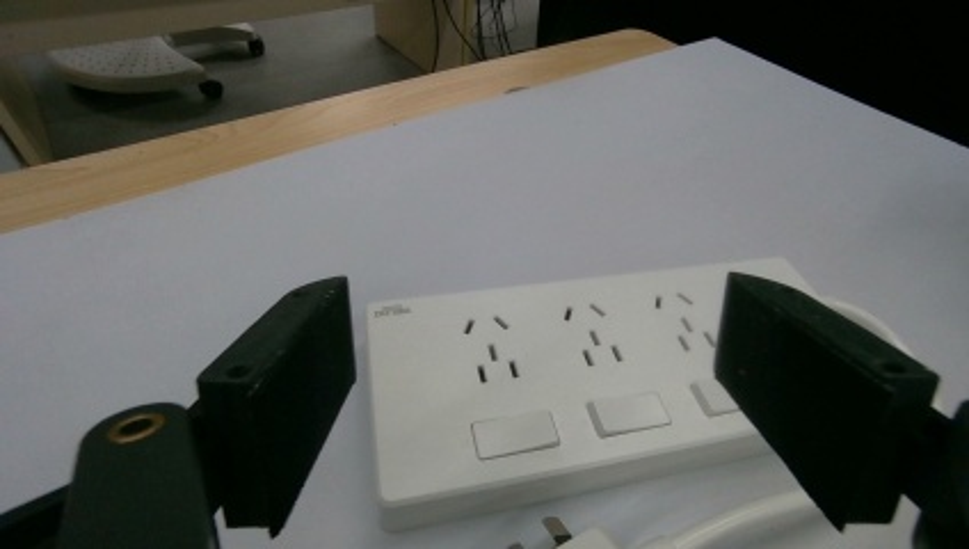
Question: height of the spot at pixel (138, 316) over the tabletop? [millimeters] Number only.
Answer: 0

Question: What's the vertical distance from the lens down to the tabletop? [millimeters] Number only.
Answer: 189

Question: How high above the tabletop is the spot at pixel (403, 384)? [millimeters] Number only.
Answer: 25

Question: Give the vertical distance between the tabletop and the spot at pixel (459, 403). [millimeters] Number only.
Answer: 25

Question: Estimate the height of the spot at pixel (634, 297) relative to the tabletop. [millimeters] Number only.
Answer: 25

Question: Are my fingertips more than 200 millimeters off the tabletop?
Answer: Nope

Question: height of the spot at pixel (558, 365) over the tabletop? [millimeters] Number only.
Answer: 25

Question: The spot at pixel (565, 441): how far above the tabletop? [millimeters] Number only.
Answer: 25

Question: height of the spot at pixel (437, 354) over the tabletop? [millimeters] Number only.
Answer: 25

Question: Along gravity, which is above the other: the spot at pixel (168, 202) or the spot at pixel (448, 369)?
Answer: spot at pixel (448, 369)

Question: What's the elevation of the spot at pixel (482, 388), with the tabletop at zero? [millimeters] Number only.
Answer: 25

